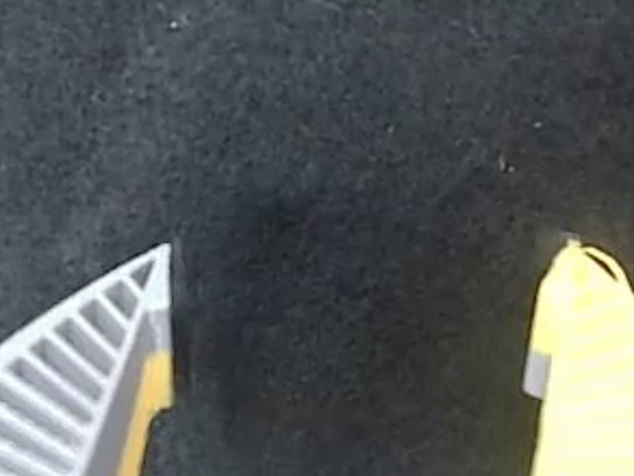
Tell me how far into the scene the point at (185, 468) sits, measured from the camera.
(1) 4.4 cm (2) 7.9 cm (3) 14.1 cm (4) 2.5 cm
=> 3
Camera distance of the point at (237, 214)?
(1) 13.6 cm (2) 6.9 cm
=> 1
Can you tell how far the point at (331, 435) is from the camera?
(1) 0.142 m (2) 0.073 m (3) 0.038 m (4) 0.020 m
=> 1
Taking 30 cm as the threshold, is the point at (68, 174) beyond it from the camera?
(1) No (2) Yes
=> 1
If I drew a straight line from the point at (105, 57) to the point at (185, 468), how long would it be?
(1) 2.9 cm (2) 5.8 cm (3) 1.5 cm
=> 2
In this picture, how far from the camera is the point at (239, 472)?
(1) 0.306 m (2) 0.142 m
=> 2
